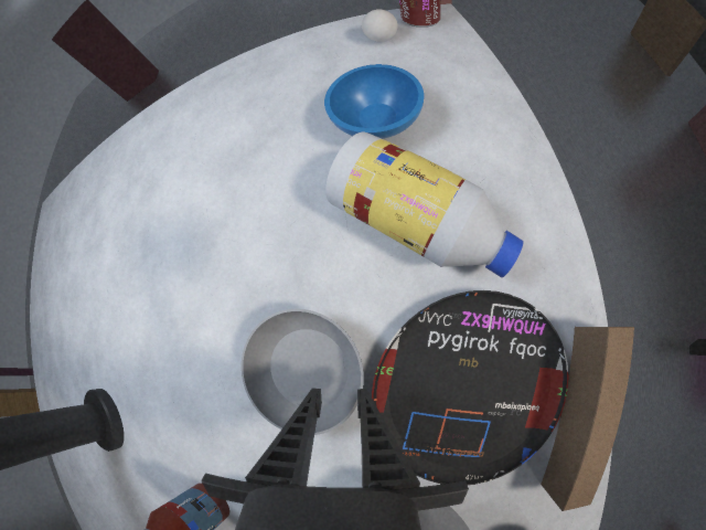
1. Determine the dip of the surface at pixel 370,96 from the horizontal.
39°
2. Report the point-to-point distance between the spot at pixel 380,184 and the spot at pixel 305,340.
13 cm
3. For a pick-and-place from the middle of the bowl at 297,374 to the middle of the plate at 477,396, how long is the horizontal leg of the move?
13 cm
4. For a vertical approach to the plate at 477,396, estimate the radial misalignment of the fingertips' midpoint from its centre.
10 cm
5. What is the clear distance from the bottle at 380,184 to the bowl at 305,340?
7 cm
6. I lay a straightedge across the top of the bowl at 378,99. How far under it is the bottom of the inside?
3 cm
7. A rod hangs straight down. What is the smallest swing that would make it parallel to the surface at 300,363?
90°
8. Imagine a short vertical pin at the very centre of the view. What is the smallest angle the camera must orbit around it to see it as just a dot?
15°
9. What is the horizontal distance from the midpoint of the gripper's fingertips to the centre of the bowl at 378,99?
23 cm
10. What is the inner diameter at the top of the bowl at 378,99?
8 cm
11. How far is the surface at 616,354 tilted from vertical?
90°
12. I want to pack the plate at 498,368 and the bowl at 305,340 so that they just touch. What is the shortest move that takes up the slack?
1 cm
